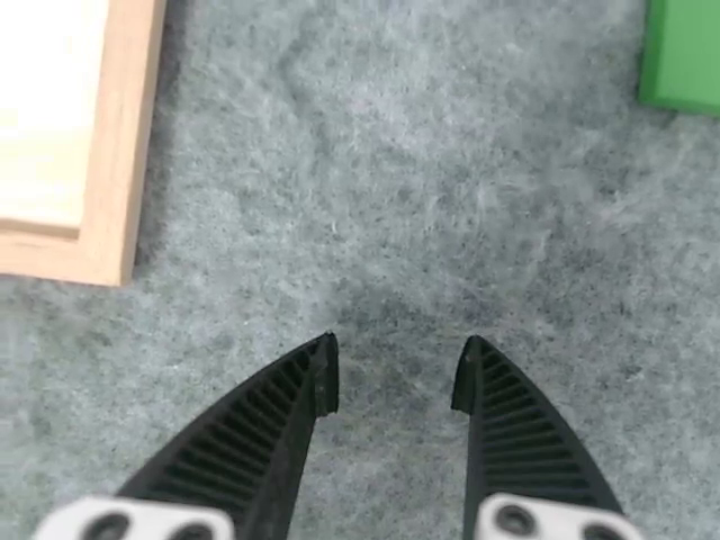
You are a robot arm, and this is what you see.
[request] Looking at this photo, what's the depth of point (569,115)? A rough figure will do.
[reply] about 6 in
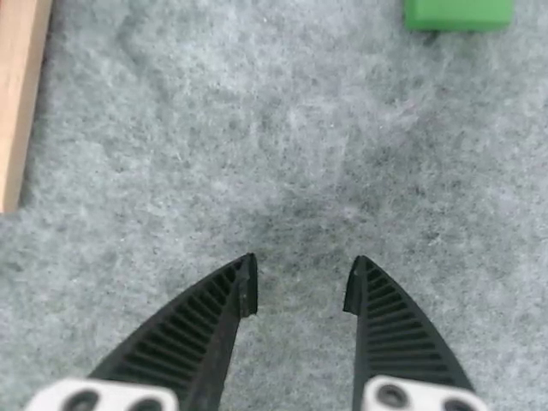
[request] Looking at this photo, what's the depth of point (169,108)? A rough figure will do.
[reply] about 5 in
